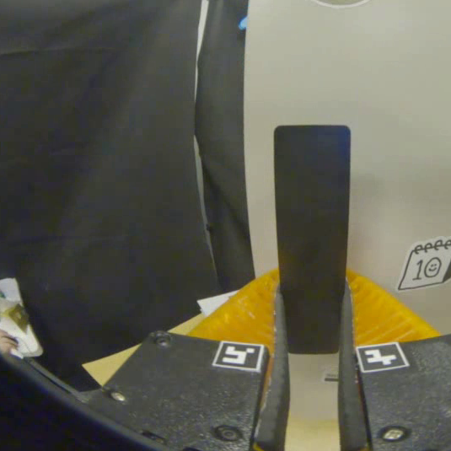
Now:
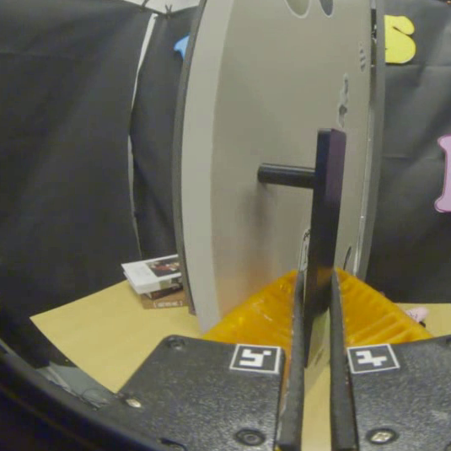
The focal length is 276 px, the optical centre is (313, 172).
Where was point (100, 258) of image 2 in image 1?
[167, 286]
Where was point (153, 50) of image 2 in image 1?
[212, 33]
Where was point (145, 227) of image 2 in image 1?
[220, 242]
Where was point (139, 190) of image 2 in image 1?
[214, 201]
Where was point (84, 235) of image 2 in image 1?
[146, 259]
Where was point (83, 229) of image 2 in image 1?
[144, 253]
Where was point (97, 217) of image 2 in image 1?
[161, 238]
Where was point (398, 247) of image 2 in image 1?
out of view
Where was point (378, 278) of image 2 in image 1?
out of view
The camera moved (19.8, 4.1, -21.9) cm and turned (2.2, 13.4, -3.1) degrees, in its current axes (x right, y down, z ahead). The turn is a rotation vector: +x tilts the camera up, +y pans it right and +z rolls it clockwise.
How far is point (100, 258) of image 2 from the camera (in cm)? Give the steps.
Match in image 1: (167, 286)
Lens distortion: too large to triangulate
Depth by eye ≈ 92.2 cm
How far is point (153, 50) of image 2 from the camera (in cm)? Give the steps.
Match in image 1: (212, 33)
Lens distortion: too large to triangulate
Depth by eye ≈ 108.3 cm
